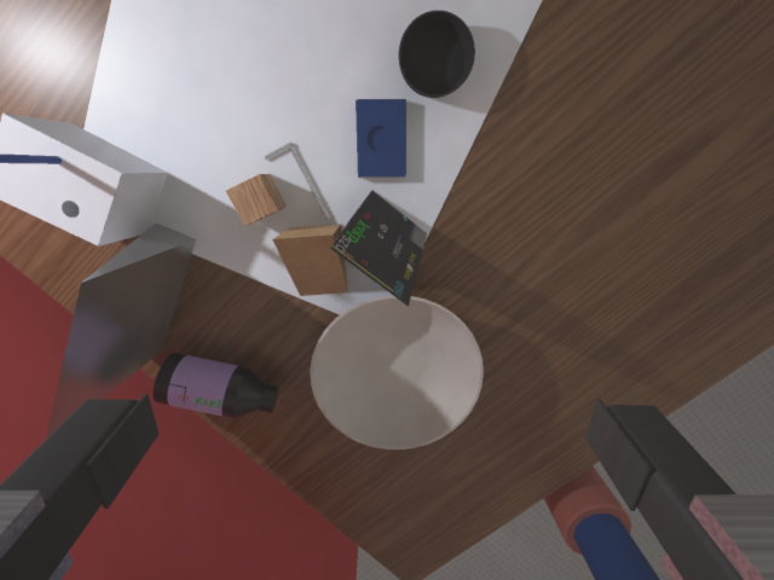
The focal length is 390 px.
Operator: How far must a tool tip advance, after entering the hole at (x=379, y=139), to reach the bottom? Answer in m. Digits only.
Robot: 0.004
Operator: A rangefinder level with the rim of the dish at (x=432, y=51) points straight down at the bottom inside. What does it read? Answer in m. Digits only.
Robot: 0.024
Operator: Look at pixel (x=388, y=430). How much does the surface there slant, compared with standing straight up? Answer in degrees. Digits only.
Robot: 38
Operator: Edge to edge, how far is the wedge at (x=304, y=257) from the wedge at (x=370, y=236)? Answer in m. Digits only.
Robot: 0.006
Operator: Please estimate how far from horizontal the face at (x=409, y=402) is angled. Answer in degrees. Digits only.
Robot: 31
